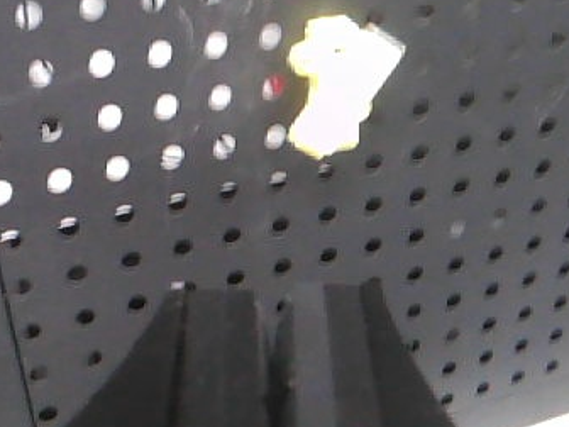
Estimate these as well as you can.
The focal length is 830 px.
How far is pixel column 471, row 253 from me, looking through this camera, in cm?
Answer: 29.5 centimetres
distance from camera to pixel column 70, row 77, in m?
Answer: 0.216 metres
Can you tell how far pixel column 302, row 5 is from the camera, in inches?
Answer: 9.0 inches
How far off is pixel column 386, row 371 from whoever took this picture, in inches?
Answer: 3.7 inches
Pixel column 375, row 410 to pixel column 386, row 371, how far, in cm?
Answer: 0.8 centimetres
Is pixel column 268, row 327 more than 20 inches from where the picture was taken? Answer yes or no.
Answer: No
